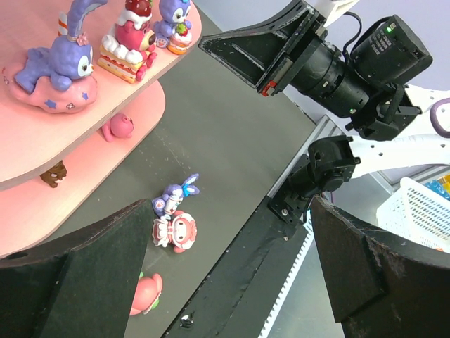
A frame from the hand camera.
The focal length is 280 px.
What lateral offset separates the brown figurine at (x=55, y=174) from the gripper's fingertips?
left: 21.2 centimeters
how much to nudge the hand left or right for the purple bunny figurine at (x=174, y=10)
left: 5.9 centimeters
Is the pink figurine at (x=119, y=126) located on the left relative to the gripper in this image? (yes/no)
yes
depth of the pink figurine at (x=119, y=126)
around 39.5 centimeters
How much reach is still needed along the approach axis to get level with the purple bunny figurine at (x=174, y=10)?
around 22.4 centimeters
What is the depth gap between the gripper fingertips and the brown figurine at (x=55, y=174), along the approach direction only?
around 12.4 centimeters
